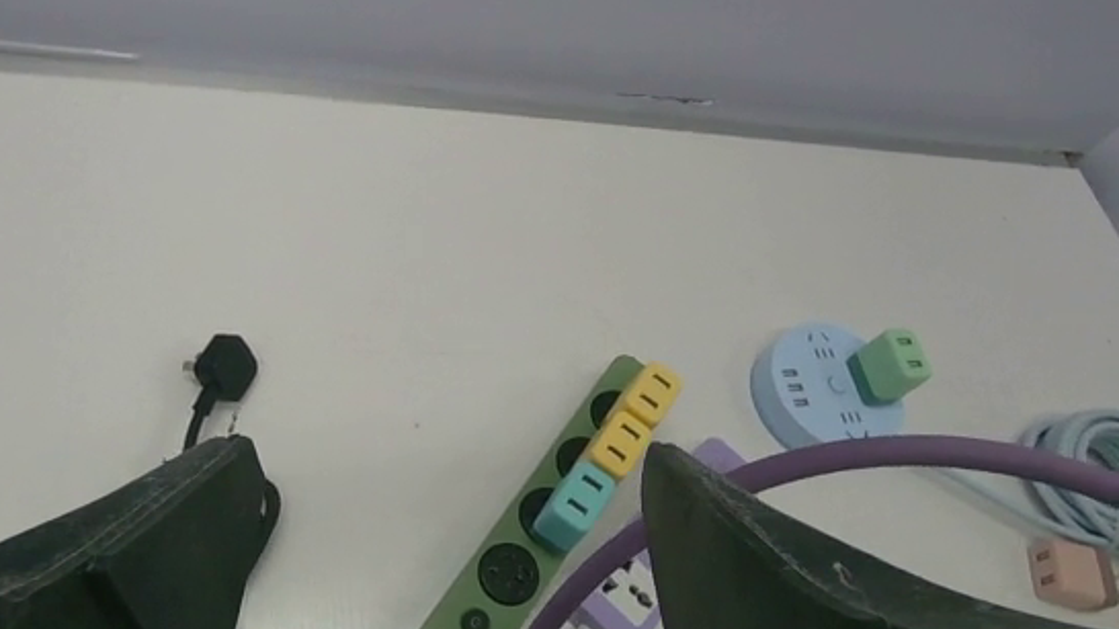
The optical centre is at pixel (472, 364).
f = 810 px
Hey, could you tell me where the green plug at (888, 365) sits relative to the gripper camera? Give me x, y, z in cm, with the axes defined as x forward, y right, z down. (56.1, 29.3, 0.1)
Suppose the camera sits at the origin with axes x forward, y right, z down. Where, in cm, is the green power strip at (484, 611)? (45.4, 0.7, 14.0)
